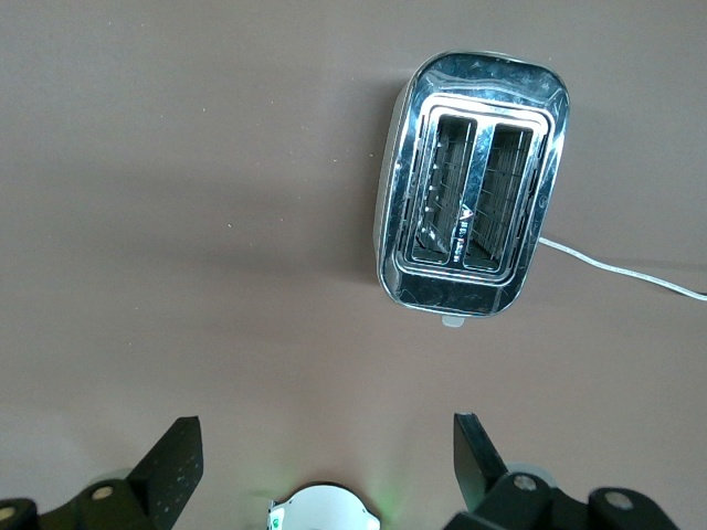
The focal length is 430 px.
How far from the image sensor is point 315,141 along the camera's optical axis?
0.563m

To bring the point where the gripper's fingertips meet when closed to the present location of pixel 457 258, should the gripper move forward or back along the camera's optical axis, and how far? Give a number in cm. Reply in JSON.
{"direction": "forward", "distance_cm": 25.8}

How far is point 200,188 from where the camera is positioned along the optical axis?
58.0 centimetres

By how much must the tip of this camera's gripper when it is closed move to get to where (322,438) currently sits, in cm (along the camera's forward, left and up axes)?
(53.1, 4.5, -22.1)

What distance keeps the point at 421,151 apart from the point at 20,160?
21.24 inches

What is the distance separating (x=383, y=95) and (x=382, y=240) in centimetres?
23.1

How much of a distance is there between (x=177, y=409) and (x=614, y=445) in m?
0.714

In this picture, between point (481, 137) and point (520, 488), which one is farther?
point (481, 137)

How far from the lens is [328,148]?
1.856 feet

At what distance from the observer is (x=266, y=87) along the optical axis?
54.5cm

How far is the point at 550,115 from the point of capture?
1.250ft

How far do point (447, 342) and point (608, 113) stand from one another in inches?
14.98

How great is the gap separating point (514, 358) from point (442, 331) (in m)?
0.121

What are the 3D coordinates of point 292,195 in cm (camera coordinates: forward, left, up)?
(58.3, 8.7, 9.6)

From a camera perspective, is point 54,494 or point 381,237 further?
point 54,494

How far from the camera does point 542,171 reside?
1.299ft

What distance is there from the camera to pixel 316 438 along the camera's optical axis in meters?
0.694

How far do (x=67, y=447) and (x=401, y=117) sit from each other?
745mm

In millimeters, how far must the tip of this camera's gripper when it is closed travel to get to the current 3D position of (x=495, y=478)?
70

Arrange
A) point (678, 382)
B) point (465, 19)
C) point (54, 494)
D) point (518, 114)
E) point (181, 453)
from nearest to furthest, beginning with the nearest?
point (181, 453) < point (518, 114) < point (465, 19) < point (678, 382) < point (54, 494)

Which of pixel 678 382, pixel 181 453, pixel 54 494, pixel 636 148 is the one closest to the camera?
pixel 181 453

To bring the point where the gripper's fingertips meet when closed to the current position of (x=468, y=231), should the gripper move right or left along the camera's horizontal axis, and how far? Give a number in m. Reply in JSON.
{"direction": "right", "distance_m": 0.120}

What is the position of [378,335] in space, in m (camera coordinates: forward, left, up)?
(0.642, -0.033, -0.102)

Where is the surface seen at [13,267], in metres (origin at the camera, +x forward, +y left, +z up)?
(0.610, 0.493, -0.001)

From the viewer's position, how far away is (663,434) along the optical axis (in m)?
0.690

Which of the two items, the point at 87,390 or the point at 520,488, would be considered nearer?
the point at 520,488

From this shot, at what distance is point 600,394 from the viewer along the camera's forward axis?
2.197ft
